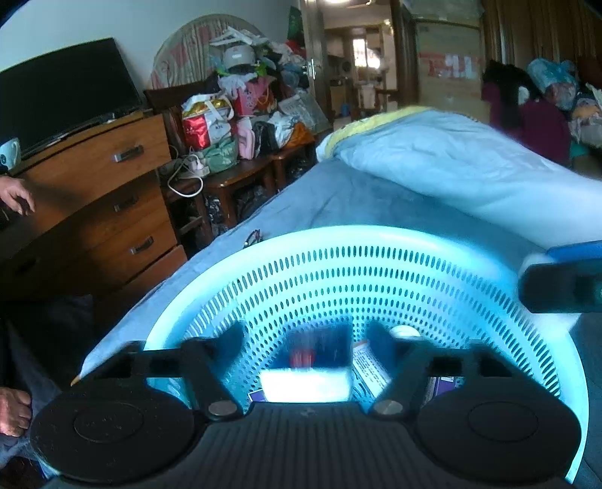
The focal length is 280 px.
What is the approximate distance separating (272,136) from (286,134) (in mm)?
106

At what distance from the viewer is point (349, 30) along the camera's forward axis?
209.1cm

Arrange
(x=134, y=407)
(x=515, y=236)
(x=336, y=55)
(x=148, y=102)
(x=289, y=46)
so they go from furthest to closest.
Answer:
(x=336, y=55)
(x=289, y=46)
(x=148, y=102)
(x=515, y=236)
(x=134, y=407)

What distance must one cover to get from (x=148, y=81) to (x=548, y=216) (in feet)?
5.542

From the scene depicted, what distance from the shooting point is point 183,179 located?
1242mm

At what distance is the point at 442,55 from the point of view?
1.233 metres

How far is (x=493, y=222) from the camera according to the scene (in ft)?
1.801

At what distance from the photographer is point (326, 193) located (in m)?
0.744

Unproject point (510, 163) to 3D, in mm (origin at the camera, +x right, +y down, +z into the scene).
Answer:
(557, -264, 599)

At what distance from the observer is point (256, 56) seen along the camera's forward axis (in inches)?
58.34

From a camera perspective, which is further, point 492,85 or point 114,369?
point 492,85

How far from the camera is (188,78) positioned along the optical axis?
125.0cm

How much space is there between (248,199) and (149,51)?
1017 millimetres

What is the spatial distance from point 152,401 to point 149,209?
3.741ft

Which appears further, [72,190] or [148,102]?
[148,102]

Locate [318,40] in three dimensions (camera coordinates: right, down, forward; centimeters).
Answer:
(8.7, -196.7, 196.7)

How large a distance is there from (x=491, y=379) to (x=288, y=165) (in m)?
1.652

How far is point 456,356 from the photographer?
3.12 inches

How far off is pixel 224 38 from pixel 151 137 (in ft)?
3.492

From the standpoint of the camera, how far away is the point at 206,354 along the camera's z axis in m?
0.087

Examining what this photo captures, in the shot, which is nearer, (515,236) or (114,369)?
(114,369)

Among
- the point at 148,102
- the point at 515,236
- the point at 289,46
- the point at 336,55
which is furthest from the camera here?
the point at 336,55

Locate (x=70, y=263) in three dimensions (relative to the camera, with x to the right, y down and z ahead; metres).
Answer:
(-0.858, 0.018, 0.743)
